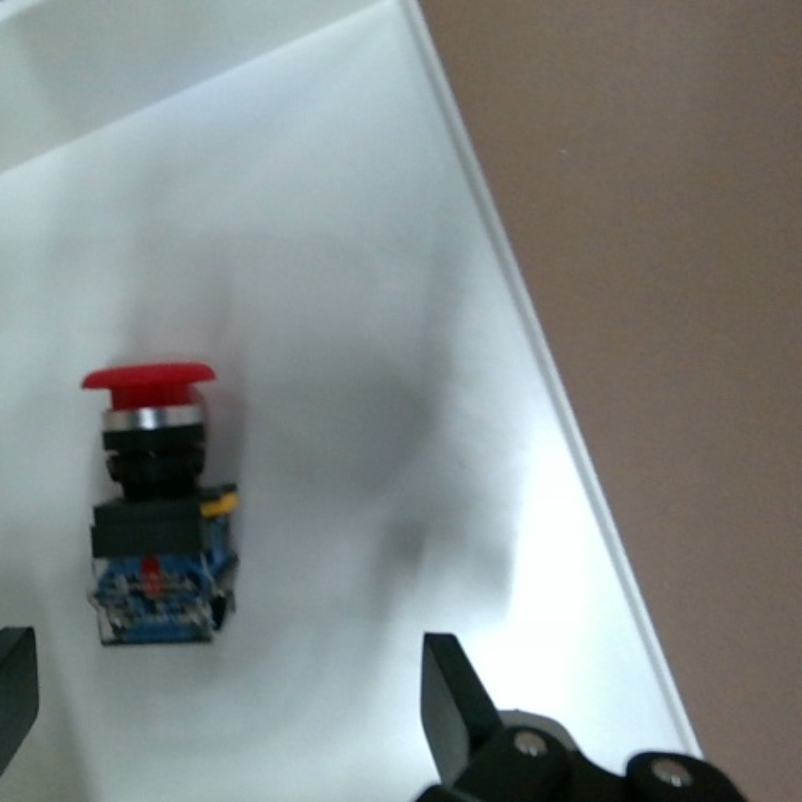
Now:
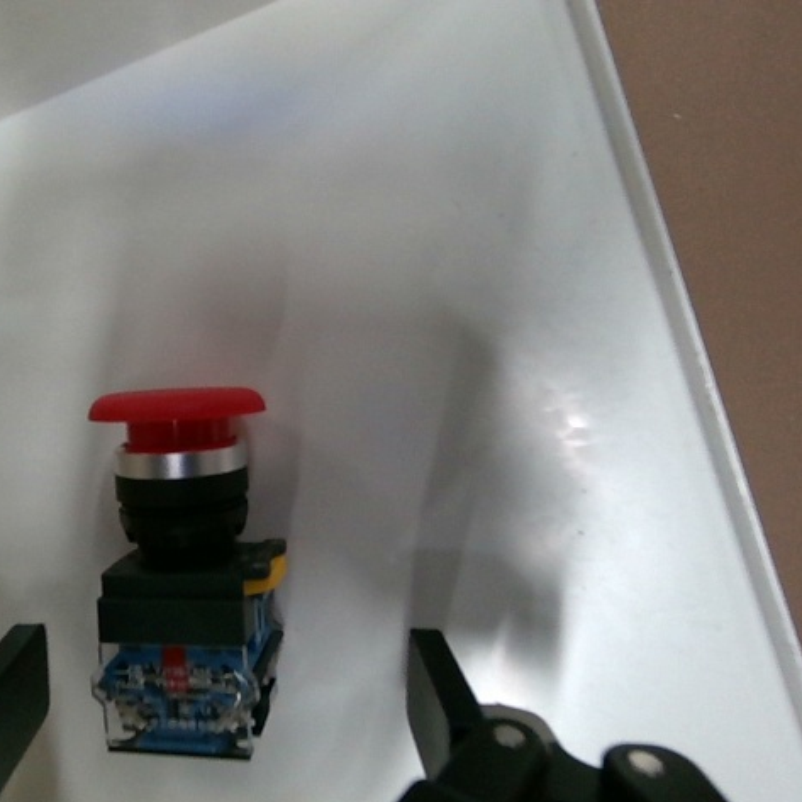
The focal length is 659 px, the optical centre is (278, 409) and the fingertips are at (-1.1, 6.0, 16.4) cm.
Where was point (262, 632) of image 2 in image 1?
[220, 553]
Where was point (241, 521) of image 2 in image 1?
[200, 464]
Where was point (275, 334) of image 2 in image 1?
[224, 325]
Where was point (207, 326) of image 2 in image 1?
[174, 326]
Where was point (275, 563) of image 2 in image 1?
[226, 495]
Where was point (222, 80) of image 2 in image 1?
[184, 132]
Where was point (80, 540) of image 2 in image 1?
[77, 501]
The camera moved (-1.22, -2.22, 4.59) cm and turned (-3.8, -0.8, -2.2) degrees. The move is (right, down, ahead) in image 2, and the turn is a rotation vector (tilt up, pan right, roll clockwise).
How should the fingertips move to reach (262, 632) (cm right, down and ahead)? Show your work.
Match in image 1: (220, 553)
Lens distortion: small
Without the rotation = (220, 553) rotated by (3.8, 0.8, 2.2) degrees = (225, 506)
Shift in y = 506 - 632 = -126 px
Pixels from centre = 506 - 409 = 97 px
Depth = (focal length · move down - pixels from centre · move ahead) / shift = (659 · (-2.22) - 97 · 4.59) / (-126) = (-1462.98 - 445.23) / (-126) = -1908.21 / (-126) = 15.1 cm
Right of the camera = (x - centre x) · depth / focal length = (262 - 278) · 15.1 / 659 = -0.4 cm
Down from the camera = (y - centre y) · depth / focal length = (632 - 409) · 15.1 / 659 = 5.1 cm
Offset = (right, down, depth) - fingertips = (-0.4, 5.1, 15.1) - (-1.1, 6.0, 16.4) = (0.7, -0.9, -1.3) cm
Is that point where the fingertips would close? yes
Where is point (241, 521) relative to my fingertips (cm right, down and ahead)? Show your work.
Match in image 1: (200, 464)
Lens distortion: small
Without the rotation = (200, 464) rotated by (3.8, 0.8, 2.2) degrees = (208, 417)
Shift in y = 417 - 521 = -104 px
Pixels from centre = 417 - 409 = 8 px
Depth = (focal length · move down - pixels from centre · move ahead) / shift = (659 · (-2.22) - 8 · 4.59) / (-104) = (-1462.98 - 36.72) / (-104) = -1499.7 / (-104) = 14.4 cm
Right of the camera = (x - centre x) · depth / focal length = (241 - 278) · 14.4 / 659 = -0.8 cm
Down from the camera = (y - centre y) · depth / focal length = (521 - 409) · 14.4 / 659 = 2.4 cm
Offset = (right, down, depth) - fingertips = (-0.8, 2.4, 14.4) - (-1.1, 6.0, 16.4) = (0.3, -3.6, -2.0) cm
Is that point where the fingertips would close? no
